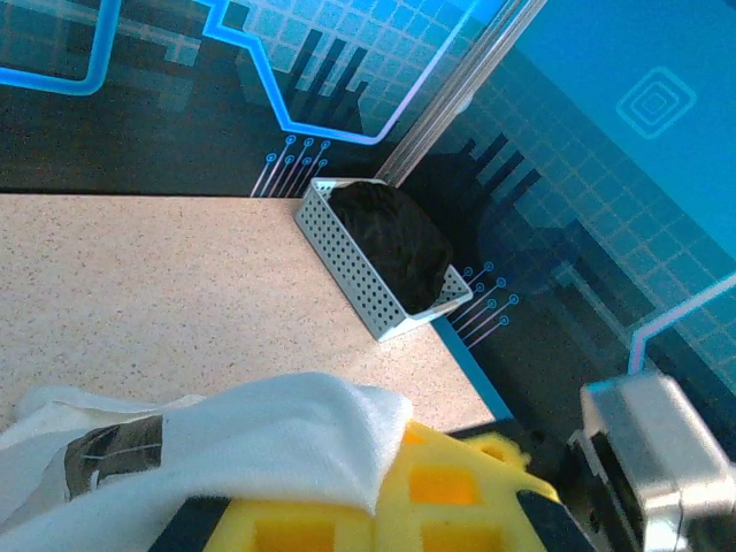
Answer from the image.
Could you estimate how far the point at (58,77) is from the camera? -> 45.3cm
I need to know if the point at (543,92) is closer than 150cm to the camera. -> yes
Looking at this photo, what's the depth of the point at (198,359)? -> 51.9cm
How much extra distance from the camera does the point at (575,78) have compared with the point at (44,85)? -> 21.9cm
Give me the range from the camera to the point at (265,166). -> 72.0cm
Where along the depth axis is the point at (642,485), counting from the camera? -> 12.9cm
